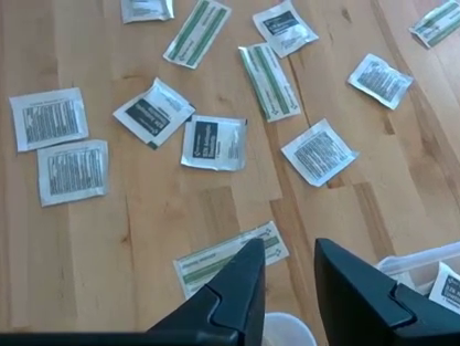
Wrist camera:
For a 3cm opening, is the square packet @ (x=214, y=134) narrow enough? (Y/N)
N
